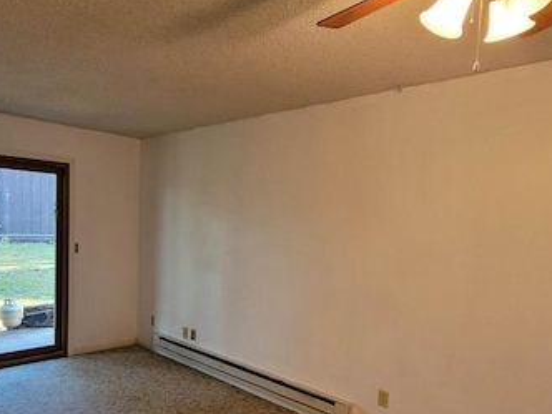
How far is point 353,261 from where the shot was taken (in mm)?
3185

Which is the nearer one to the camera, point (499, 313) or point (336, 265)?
point (499, 313)

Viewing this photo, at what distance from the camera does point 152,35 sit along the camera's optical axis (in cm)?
225

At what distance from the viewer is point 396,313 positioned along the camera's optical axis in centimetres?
295

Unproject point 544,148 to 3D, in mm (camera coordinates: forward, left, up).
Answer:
(2533, -1366, 277)

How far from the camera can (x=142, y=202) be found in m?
4.91

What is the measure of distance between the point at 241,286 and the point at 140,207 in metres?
1.77

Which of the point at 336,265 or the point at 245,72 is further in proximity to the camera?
the point at 336,265

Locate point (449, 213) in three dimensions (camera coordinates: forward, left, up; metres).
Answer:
(2.81, -1.01, -0.06)

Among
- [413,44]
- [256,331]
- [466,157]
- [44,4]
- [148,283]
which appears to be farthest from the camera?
[148,283]

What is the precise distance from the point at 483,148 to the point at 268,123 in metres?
1.66

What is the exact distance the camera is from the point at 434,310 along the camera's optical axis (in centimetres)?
280

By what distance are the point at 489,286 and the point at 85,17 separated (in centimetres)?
250

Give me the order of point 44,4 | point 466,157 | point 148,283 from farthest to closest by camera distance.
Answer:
point 148,283
point 466,157
point 44,4

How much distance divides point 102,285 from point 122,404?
171 cm

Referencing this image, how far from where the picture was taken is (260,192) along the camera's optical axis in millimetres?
3790

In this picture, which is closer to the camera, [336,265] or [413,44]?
[413,44]

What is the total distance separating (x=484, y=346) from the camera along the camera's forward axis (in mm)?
2602

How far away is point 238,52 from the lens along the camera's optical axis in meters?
2.47

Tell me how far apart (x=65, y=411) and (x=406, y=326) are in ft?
8.20

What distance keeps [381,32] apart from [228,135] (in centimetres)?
208

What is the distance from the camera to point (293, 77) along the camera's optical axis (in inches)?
112

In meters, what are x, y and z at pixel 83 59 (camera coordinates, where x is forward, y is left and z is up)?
(2.55, 1.10, 0.83)
